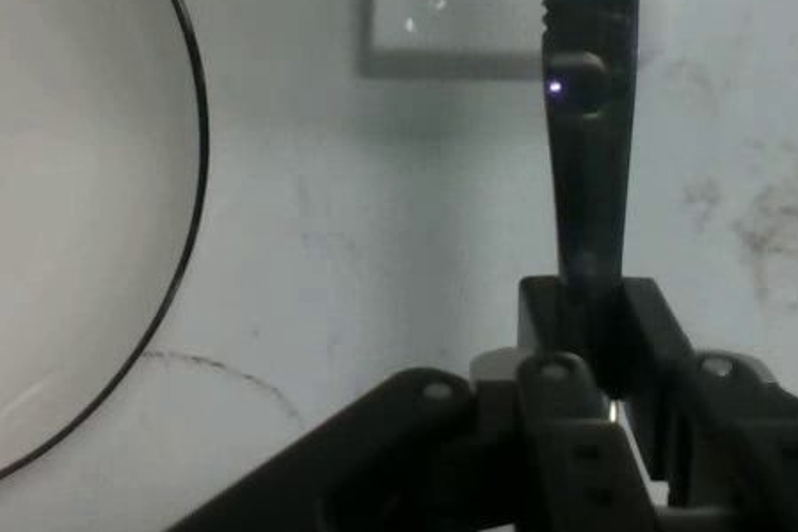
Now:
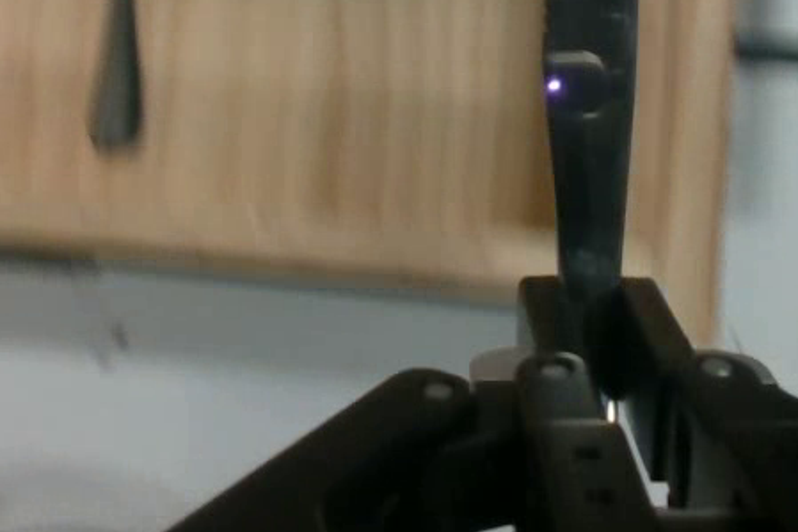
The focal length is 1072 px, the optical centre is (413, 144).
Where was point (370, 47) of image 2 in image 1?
out of view
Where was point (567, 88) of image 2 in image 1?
moved
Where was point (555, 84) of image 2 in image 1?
moved
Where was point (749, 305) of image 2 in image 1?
out of view
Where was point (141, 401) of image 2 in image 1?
out of view
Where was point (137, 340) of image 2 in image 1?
out of view
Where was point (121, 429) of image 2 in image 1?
out of view
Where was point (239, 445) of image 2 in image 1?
out of view
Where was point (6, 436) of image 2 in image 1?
out of view
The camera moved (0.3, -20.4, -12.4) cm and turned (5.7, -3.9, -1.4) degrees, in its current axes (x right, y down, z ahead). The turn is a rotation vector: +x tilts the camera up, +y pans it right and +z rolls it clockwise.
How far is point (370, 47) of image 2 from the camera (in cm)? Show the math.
In image 1: out of view, so can't triangulate
Depth ≈ 41.1 cm
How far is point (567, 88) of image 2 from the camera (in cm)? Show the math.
In image 1: it moved, so can't triangulate
Depth ≈ 17.2 cm
